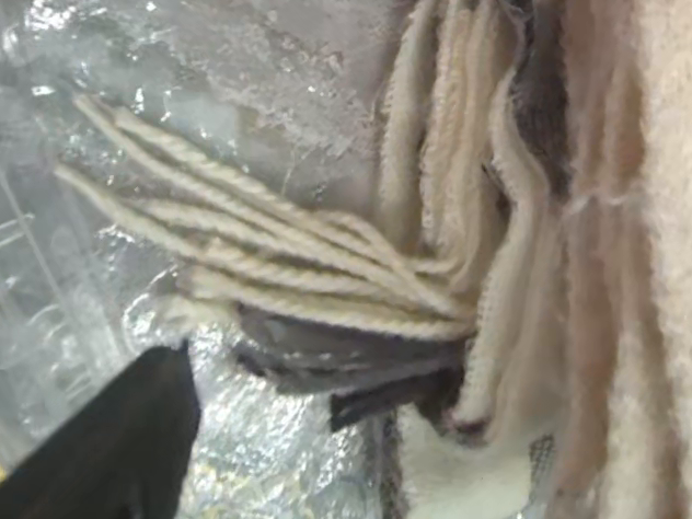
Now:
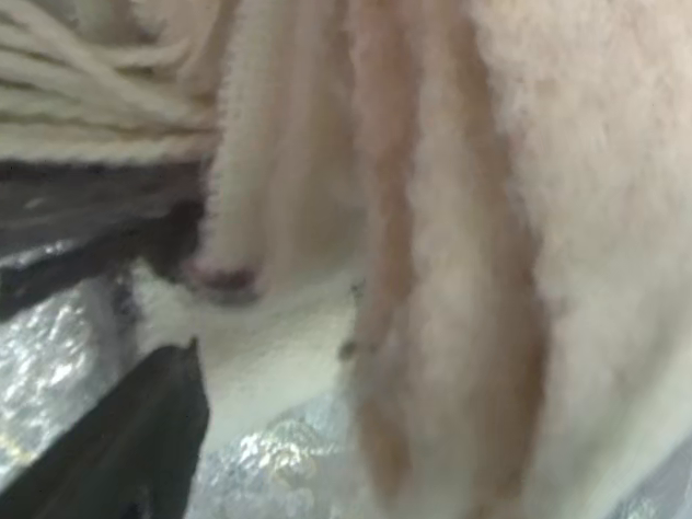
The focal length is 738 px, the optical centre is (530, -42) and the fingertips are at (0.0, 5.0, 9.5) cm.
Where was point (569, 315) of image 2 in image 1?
out of view
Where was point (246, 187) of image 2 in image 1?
[490, 369]
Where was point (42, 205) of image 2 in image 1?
[359, 356]
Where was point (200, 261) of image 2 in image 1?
[456, 413]
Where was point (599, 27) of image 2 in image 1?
out of view
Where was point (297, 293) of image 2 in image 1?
[509, 444]
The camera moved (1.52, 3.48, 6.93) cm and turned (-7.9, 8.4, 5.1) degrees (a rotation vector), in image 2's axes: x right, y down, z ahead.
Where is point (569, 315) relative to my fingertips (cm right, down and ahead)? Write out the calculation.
Same point in image 1: out of view, so can't triangulate
Estimated depth: about 9.6 cm
Right of the camera: about 0.5 cm
Down from the camera: about 4.4 cm
From the fingertips = (right, down, depth) - fingertips = (0.5, 4.4, 9.6) - (0.0, 5.0, 9.5) = (0.5, -0.6, 0.1) cm
Between the fingers? yes
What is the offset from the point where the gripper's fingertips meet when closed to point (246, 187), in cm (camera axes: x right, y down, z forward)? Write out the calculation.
Same point in image 1: (490, 369)
Lens distortion: small
Corrected for the turn = (490, 369) rotated by (7.9, -8.4, -5.1) degrees = (417, 256)
Disparity in x = 417 - 246 = 171 px
Pixels from centre = 417 - 530 = -113 px
Depth = (focal length * move right - pixels from centre * move ahead) / disparity = (738 * 1.52 - (-113) * 6.93) / 171 = (1121.76 - (-783.09)) / 171 = 1904.85 / 171 = 11.1 cm
Right of the camera: about -4.3 cm
Down from the camera: about 3.2 cm
From the fingertips = (right, down, depth) - fingertips = (-4.3, 3.2, 11.1) - (0.0, 5.0, 9.5) = (-4.3, -1.8, 1.6) cm
Between the fingers? no
